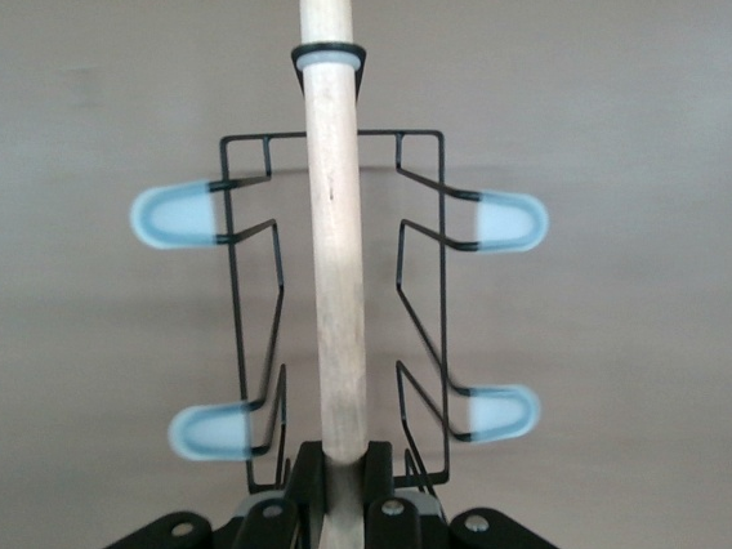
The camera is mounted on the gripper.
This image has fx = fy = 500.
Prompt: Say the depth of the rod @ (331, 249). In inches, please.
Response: The rod @ (331, 249) has a depth from the camera of 5.6 in.

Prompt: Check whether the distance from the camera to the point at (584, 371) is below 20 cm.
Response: Nope

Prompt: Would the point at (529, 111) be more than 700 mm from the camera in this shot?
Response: Nope

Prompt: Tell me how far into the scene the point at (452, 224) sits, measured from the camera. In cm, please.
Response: The point at (452, 224) lies at roughly 39.0 cm from the camera.

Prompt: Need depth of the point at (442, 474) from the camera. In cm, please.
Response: The point at (442, 474) has a depth from the camera of 37.7 cm.

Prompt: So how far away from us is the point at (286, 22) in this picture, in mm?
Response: From the lens, the point at (286, 22) is about 378 mm away.

